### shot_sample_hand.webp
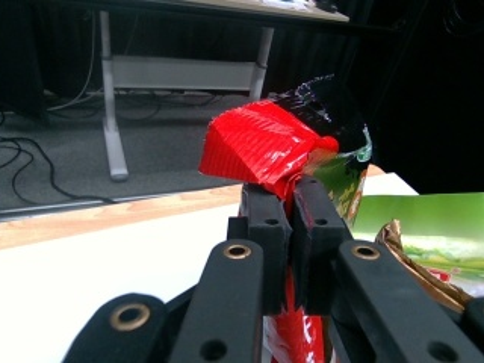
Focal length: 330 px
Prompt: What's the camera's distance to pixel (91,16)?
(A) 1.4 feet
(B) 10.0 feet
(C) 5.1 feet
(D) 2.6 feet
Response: C

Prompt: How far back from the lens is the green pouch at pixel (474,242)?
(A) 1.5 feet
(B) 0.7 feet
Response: B

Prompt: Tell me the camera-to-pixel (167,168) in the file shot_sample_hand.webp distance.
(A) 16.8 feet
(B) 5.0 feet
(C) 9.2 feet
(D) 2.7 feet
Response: B

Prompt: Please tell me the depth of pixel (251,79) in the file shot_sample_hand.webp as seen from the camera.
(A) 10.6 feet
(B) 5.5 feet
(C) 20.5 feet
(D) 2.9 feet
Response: B

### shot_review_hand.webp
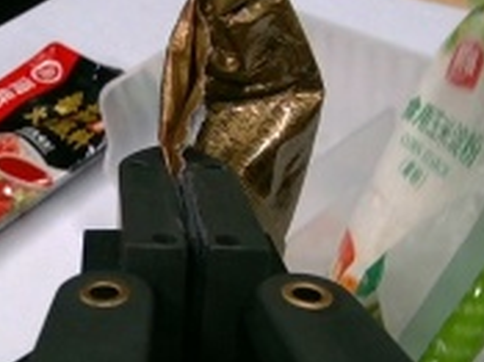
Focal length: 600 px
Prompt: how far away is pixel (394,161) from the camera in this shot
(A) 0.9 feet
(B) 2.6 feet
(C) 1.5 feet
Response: A

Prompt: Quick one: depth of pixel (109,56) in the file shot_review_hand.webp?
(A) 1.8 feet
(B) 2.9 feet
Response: A

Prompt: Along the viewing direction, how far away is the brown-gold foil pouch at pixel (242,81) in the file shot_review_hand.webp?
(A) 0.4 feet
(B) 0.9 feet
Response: A

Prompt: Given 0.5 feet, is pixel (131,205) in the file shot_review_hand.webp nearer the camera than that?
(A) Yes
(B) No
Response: A

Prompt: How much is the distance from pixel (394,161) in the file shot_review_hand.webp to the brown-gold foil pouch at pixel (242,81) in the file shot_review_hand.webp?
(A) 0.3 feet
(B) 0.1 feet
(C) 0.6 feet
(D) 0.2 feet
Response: C

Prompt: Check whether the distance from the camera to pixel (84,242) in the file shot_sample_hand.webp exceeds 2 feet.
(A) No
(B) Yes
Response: A

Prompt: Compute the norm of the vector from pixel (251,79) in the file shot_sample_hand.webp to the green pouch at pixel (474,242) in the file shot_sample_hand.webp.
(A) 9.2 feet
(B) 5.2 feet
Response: B

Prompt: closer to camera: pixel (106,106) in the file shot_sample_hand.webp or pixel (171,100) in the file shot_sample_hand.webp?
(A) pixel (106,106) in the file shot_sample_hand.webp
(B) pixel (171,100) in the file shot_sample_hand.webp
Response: A

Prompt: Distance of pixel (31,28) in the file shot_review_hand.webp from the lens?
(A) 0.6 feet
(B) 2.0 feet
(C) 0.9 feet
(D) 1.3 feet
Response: B

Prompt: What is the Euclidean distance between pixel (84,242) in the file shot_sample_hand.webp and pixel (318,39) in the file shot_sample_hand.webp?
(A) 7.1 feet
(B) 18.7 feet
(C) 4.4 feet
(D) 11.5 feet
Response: A

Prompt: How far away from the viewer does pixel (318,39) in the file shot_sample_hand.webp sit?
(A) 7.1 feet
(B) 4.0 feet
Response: A

